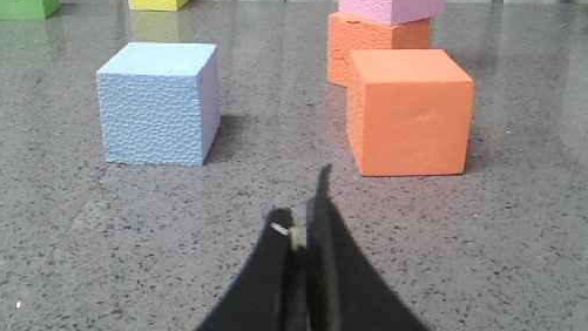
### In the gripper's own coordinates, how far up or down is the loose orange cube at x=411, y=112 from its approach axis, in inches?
Down by 2.2 inches

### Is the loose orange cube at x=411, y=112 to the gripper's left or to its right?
Right

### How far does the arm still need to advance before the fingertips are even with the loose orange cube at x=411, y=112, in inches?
8.1 inches

